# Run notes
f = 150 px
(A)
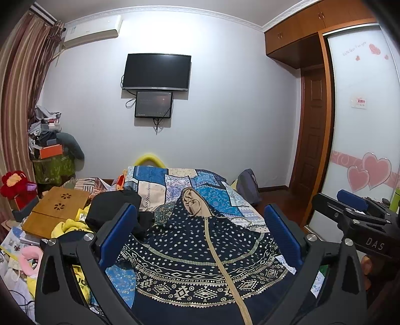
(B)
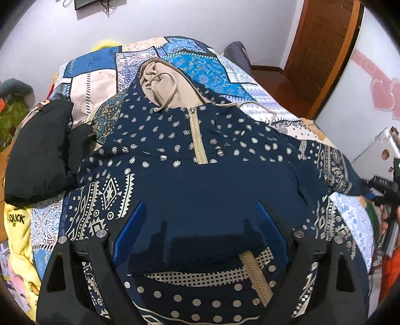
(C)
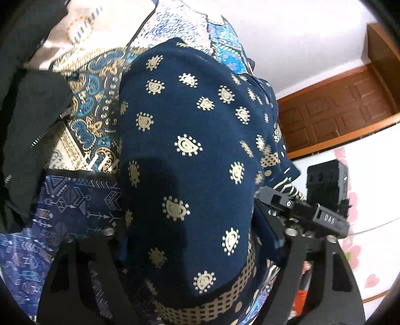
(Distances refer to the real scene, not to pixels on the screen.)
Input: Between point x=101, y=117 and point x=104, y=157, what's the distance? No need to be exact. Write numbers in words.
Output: four centimetres
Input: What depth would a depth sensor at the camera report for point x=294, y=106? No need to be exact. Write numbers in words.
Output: one hundred sixty-three centimetres
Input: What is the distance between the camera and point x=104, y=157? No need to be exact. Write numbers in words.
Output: eleven centimetres
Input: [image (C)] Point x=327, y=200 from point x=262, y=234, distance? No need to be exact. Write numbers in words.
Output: sixteen centimetres
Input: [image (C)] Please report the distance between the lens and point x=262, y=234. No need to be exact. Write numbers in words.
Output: eight centimetres
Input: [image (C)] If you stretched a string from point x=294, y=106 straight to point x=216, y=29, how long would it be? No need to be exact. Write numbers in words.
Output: one hundred seventy-eight centimetres
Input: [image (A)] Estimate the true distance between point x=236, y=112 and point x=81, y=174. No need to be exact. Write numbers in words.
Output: two hundred nine centimetres
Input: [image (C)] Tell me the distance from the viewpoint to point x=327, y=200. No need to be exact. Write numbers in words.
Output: sixteen centimetres
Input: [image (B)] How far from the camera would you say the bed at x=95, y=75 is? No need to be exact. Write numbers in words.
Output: thirty-six centimetres
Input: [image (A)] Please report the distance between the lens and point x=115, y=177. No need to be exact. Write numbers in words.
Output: one hundred sixty-three centimetres
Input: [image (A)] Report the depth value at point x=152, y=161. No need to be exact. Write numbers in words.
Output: one hundred sixty-seven centimetres
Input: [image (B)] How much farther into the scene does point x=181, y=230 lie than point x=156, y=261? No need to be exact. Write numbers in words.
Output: three centimetres
